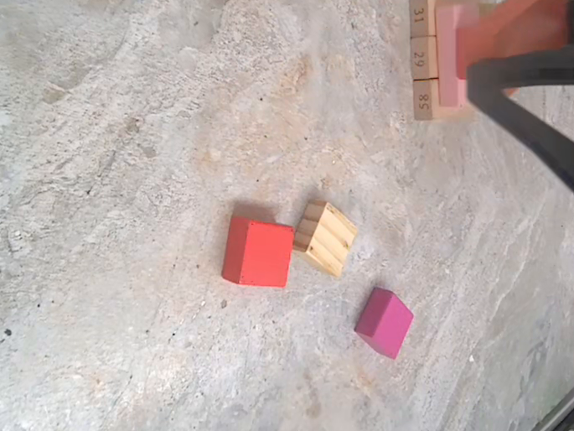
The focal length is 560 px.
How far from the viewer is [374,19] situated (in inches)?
13.15

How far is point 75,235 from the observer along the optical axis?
23.3cm

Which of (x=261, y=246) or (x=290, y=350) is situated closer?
(x=261, y=246)

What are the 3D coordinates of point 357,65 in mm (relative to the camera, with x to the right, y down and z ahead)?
(42, -84, 329)

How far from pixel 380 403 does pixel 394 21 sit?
231 mm

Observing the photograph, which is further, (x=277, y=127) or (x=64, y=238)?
(x=277, y=127)

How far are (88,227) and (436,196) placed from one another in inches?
9.73

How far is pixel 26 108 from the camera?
0.215m

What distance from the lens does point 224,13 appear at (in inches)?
10.40

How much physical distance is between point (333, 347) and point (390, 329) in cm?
4.1

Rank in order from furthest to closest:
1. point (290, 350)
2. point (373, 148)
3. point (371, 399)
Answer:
1. point (371, 399)
2. point (373, 148)
3. point (290, 350)

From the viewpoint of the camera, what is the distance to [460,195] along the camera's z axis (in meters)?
0.416

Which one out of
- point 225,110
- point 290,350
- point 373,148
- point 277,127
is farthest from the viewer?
point 373,148

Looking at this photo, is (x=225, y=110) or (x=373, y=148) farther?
(x=373, y=148)

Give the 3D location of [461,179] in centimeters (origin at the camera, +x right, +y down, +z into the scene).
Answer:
(13.0, -2.5, 41.4)

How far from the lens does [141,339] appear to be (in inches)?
10.19

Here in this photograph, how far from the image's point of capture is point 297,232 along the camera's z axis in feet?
1.017

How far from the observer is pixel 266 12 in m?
0.281

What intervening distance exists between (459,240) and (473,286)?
0.041 metres

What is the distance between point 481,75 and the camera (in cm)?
24.4

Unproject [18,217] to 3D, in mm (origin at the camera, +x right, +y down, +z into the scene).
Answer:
(-102, 0, 219)

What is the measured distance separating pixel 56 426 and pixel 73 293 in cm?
5.1

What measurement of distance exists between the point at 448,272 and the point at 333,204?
0.135 meters
